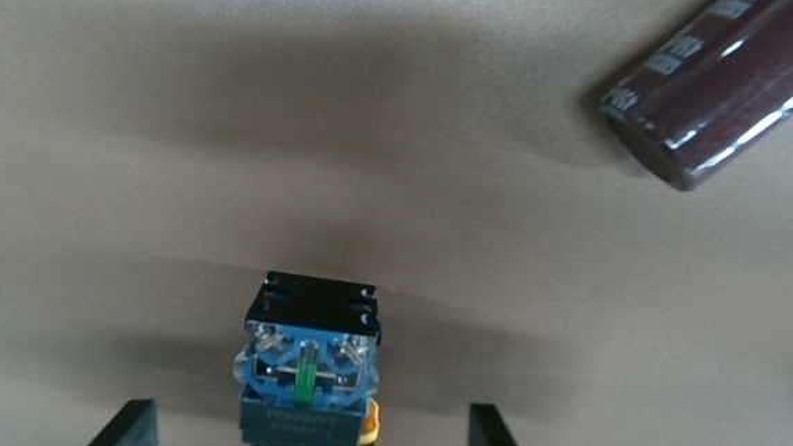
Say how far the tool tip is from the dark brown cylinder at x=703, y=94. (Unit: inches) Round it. 5
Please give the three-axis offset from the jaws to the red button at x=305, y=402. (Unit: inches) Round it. left 0, up 1 and back 1
